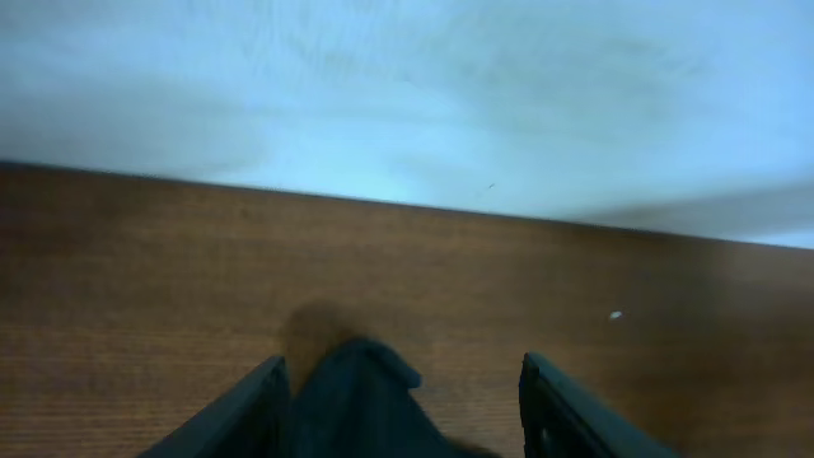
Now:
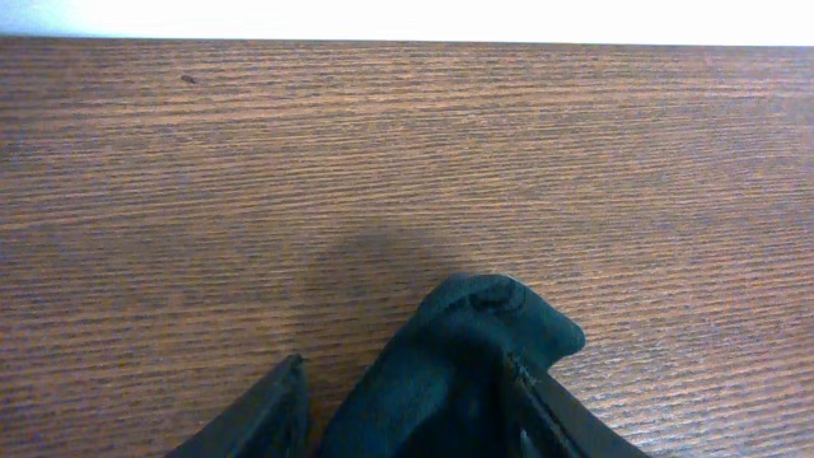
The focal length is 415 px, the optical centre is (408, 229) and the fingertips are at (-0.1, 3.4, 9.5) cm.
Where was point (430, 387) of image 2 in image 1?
[343, 387]
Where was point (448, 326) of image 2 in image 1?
[355, 358]
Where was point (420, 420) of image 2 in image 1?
[339, 402]
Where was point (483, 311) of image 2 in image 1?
[370, 356]
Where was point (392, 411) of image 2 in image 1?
[324, 395]
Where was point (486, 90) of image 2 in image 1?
[402, 236]
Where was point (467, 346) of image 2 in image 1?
[361, 372]
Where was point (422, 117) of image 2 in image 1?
[364, 248]
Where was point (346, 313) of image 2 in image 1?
[308, 347]
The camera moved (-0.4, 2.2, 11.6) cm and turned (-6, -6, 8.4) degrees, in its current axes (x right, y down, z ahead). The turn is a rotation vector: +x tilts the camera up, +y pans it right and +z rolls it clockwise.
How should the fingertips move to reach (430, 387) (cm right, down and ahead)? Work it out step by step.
Match in image 1: (343, 387)
Lens distortion: small
Without the rotation = (343, 387) rotated by (6, 6, -8.4) degrees = (408, 342)
Parallax in y = 342 − 387 = -45 px
Pixels from centre = 342 − 229 = 113 px
Depth = (focal length × move down − pixels from centre × move ahead) / parallax = (415 × 2.2 − 113 × 11.6) / (-45) = (913 − 1310.8) / (-45) = -397.8 / (-45) = 8.8 cm
Right of the camera = (x − centre x) × depth / focal length = (430 − 408) × 8.8 / 415 = 0.5 cm
Down from the camera = (y − centre y) × depth / focal length = (387 − 229) × 8.8 / 415 = 3.4 cm
Offset = (right, down, depth) − fingertips = (0.5, 3.4, 8.8) − (-0.1, 3.4, 9.5) = (0.6, 0.0, -0.7) cm
Between the fingers? yes
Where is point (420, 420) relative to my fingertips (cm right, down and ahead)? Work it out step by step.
Match in image 1: (339, 402)
Lens distortion: small
Without the rotation = (339, 402) rotated by (6, 6, -8.4) degrees = (406, 356)
Parallax in y = 356 − 420 = -64 px
Pixels from centre = 356 − 229 = 127 px
Depth = (focal length × move down − pixels from centre × move ahead) / parallax = (415 × 2.2 − 127 × 11.6) / (-64) = (913 − 1473.2) / (-64) = -560.2 / (-64) = 8.8 cm
Right of the camera = (x − centre x) × depth / focal length = (420 − 408) × 8.8 / 415 = 0.3 cm
Down from the camera = (y − centre y) × depth / focal length = (420 − 229) × 8.8 / 415 = 4.1 cm
Offset = (right, down, depth) − fingertips = (0.3, 4.1, 8.8) − (-0.1, 3.4, 9.5) = (0.4, 0.7, -0.7) cm
Between the fingers? yes
